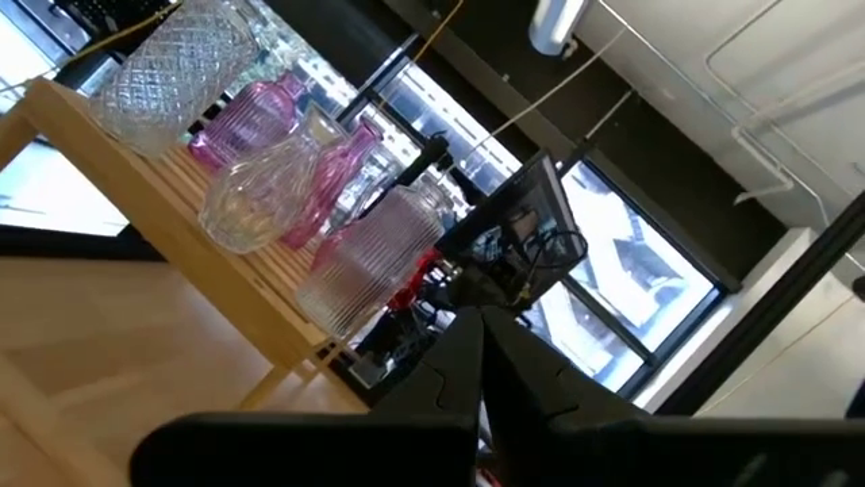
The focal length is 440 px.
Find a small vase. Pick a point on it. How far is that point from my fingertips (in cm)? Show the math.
Where the fingertips would meet: at (476, 324), depth ≈ 11.0 cm
Small vase: at (257, 196), depth ≈ 30.7 cm
Ahead = object depth − fingertip depth = 30.7 − 11.0 = 19.7 cm
Right of the fingertips ≈ -13.6 cm
Down from the fingertips ≈ -5.5 cm
Straight-line distance = √(ahead² + right² + down²) = √(19.7² + (-13.6)² + (-5.5)²) = 24.6 cm
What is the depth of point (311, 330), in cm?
29.7
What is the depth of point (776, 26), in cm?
244.2
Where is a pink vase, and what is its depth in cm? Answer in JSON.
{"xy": [257, 121], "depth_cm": 43.6}
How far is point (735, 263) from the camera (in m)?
3.67
